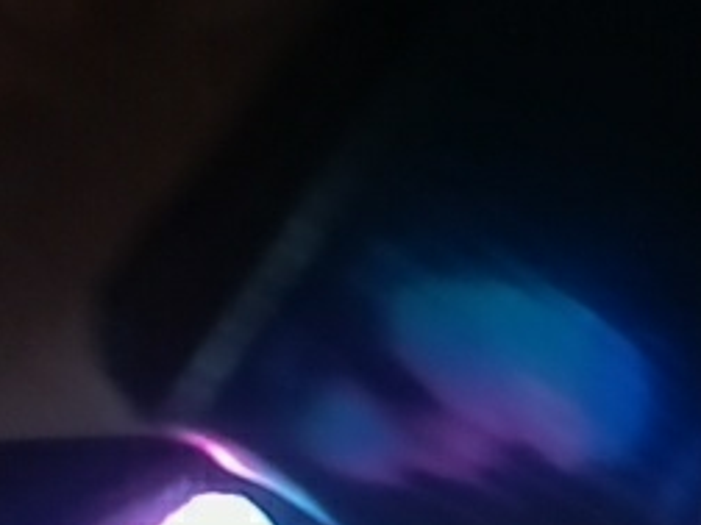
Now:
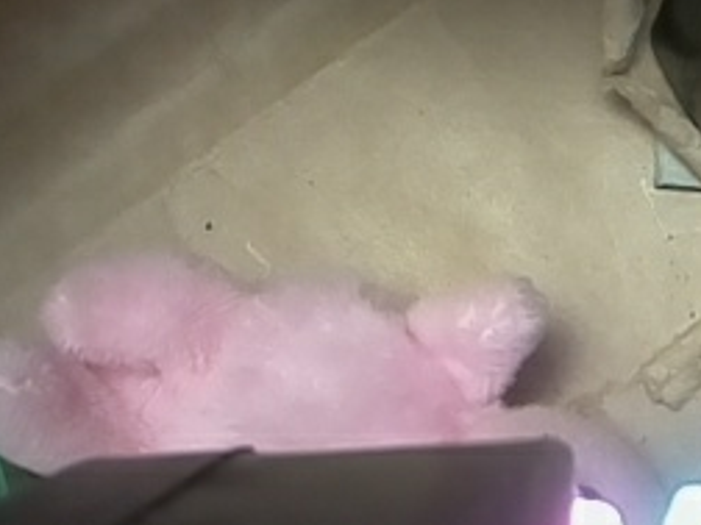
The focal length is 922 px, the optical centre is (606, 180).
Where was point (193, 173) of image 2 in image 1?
out of view
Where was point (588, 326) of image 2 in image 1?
out of view
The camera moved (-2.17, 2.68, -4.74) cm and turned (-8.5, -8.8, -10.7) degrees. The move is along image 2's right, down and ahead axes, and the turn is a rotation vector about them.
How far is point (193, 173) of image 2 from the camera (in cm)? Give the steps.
Match in image 1: out of view, so can't triangulate
Depth ≈ 13.4 cm
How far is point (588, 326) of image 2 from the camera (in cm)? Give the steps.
Match in image 1: out of view, so can't triangulate
Depth ≈ 12.9 cm
